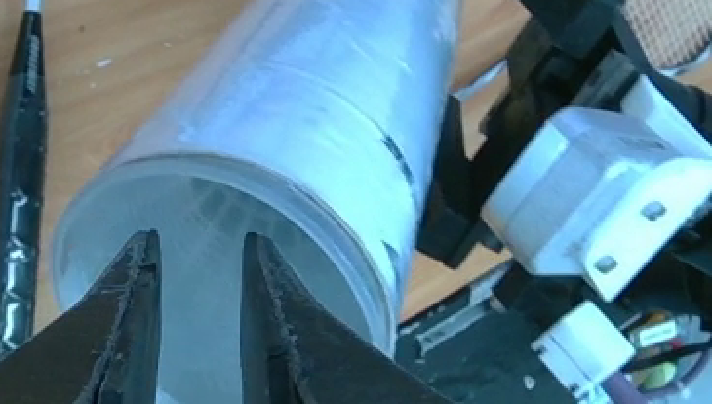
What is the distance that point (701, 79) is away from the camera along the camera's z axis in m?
0.74

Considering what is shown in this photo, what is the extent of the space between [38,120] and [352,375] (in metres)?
0.34

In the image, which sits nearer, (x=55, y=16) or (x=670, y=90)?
(x=670, y=90)

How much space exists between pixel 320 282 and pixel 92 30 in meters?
0.31

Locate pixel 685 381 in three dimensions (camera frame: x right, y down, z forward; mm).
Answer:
(246, 135, 705)

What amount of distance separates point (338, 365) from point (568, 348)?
16.9cm

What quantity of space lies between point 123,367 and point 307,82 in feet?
0.34

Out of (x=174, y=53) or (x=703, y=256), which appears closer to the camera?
(x=703, y=256)

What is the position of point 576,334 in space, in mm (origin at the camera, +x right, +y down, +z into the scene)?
(59, 36, 248)

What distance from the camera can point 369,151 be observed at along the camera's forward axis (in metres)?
0.17

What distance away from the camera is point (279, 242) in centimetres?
16.8

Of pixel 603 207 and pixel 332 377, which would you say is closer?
pixel 332 377

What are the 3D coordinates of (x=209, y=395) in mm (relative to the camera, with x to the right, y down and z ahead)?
(-29, 38, 167)

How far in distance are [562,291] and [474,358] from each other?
340mm

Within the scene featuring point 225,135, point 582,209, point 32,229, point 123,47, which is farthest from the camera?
point 123,47

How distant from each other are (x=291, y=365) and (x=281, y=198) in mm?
66

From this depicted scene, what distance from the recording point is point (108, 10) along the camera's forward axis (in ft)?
1.40

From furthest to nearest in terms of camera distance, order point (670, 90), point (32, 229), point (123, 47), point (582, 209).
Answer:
1. point (123, 47)
2. point (32, 229)
3. point (670, 90)
4. point (582, 209)

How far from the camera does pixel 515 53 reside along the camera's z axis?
357 millimetres

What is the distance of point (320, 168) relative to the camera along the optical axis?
15.7 cm

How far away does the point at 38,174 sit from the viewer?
0.39 metres

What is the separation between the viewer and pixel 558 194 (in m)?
0.23

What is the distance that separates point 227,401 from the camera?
16.7 centimetres
